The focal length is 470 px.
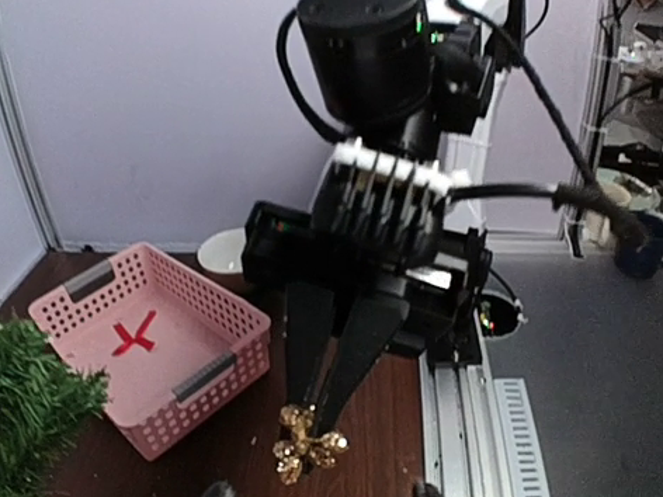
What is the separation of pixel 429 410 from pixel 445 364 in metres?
0.072

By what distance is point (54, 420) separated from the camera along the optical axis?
0.249 m

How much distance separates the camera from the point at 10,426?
23.2 cm

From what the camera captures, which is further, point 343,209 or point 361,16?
point 361,16

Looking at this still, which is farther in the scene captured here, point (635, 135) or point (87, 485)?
point (635, 135)

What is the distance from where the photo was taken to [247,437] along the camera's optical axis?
0.484 m

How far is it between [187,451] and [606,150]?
120.3 centimetres

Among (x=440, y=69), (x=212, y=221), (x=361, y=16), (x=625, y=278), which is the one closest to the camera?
(x=361, y=16)

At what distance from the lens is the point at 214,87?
27.89 inches

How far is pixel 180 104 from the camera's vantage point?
0.727 meters

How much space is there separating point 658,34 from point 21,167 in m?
1.098

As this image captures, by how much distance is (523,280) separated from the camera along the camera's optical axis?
0.692m

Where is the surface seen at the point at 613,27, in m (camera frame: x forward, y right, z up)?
(0.548, 0.406, 0.320)

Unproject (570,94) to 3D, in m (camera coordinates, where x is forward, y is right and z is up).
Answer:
(0.655, 0.378, 0.244)

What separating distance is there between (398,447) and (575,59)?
608 millimetres

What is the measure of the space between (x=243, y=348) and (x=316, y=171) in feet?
1.227

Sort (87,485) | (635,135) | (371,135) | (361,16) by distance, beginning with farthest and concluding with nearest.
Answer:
(635,135) → (87,485) → (371,135) → (361,16)

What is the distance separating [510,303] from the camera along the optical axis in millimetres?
642

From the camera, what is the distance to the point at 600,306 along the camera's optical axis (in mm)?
627

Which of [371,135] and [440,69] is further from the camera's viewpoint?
[440,69]

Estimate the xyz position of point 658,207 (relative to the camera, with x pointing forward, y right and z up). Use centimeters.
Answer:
(76.8, 63.5, 8.4)

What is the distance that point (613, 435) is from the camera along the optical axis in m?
0.443

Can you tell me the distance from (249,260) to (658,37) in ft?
2.085
